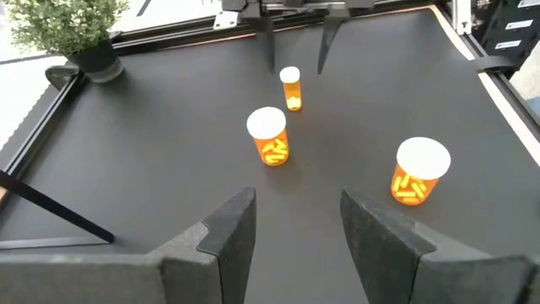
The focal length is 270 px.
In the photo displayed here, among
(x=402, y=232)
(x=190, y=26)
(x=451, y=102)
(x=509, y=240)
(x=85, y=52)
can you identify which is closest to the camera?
(x=402, y=232)

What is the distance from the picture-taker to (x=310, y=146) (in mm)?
373

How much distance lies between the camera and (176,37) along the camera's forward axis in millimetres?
599

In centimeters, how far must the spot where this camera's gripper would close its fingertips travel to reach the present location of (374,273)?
4.0

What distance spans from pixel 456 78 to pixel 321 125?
21.3 centimetres

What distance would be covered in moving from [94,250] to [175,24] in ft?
1.729

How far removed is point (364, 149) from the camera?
1.158 feet

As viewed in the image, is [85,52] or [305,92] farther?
[85,52]

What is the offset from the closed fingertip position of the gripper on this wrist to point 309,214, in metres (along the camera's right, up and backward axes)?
(0.032, -0.049, -0.204)

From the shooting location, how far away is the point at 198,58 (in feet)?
1.837

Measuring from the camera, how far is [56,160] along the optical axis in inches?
17.48

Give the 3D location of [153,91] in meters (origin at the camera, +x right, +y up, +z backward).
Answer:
(-0.226, 0.120, -0.517)

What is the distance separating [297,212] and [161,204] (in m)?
0.179

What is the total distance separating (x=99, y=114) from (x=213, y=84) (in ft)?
0.713

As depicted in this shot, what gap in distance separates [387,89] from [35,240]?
1.749 ft

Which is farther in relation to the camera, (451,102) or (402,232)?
(451,102)

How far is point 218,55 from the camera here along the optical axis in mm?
554

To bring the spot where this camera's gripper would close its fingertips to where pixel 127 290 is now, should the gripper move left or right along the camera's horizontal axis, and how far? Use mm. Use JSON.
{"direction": "left", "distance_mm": 30}

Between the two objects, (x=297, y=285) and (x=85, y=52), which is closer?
(x=297, y=285)

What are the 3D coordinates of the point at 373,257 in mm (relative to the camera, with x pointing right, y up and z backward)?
(29, -30, -79)

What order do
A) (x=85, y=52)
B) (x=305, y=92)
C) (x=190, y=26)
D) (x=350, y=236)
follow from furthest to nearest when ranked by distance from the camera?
1. (x=190, y=26)
2. (x=85, y=52)
3. (x=305, y=92)
4. (x=350, y=236)

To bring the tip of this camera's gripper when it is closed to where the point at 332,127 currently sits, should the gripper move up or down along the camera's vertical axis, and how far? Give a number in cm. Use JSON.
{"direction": "up", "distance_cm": 5.7}

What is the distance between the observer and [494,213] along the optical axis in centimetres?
27.7

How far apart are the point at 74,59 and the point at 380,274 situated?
0.606 meters

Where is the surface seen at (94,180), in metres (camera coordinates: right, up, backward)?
(-0.265, -0.038, -0.404)

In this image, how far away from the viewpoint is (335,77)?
1.477ft

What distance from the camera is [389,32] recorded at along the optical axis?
0.497m
